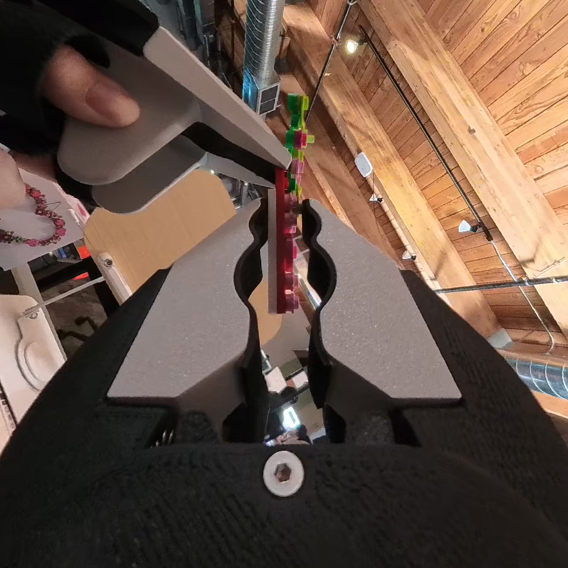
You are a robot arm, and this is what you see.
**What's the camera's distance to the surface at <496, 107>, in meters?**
Maybe 2.411 m.

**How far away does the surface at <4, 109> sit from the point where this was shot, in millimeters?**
Depth: 103 mm.

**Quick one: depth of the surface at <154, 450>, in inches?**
2.3 in from the camera.

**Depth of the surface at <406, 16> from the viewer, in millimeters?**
2439 mm, roughly.

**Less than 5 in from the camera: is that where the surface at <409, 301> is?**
Yes

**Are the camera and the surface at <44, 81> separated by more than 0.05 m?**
Yes

